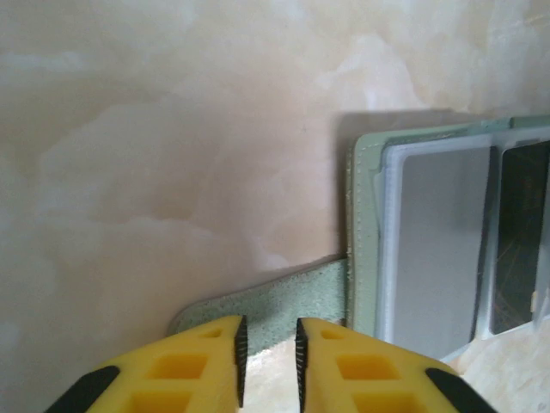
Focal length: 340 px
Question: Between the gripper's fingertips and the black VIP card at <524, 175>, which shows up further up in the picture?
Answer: the black VIP card at <524, 175>

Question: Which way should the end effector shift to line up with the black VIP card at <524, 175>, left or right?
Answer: right

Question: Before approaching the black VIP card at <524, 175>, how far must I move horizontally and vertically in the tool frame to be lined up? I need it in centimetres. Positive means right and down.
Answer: (10.2, -2.5)

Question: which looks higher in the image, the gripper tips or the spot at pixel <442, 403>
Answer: the gripper tips

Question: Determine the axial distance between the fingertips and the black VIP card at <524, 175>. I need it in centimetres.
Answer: 5.9

